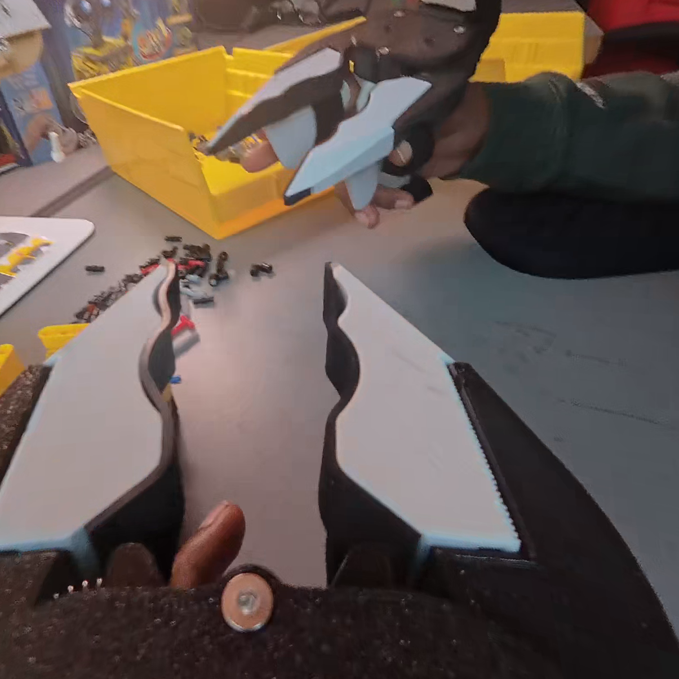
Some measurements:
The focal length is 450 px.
Q1. Tell me the distance from the viewpoint to the point at column 616, row 11.
[1] 0.433 m [2] 2.068 m [3] 4.520 m [4] 0.946 m
A1. 4

Q2. Tell me the distance from the camera to the point at column 104, row 426.
[1] 0.046 m [2] 0.029 m [3] 0.074 m [4] 0.117 m
A2. 3

Q3. In terms of distance from the camera, does the point at column 109, row 487 exceed the point at column 368, row 322?
[1] Yes [2] No
A3. 2

Q4. Please report the distance between the lens and the point at column 288, row 529.
[1] 0.052 m [2] 0.203 m [3] 0.103 m [4] 0.402 m
A4. 2

